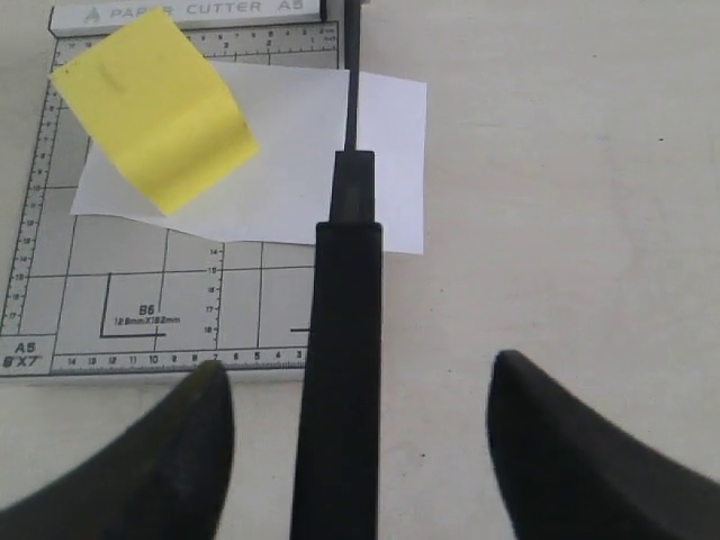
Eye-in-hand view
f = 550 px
> the depth at the white paper at 294,158, in m? Leave out the unit.
0.294
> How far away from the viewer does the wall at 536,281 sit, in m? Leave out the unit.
No wall visible
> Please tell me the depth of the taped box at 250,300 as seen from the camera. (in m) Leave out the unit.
Not found
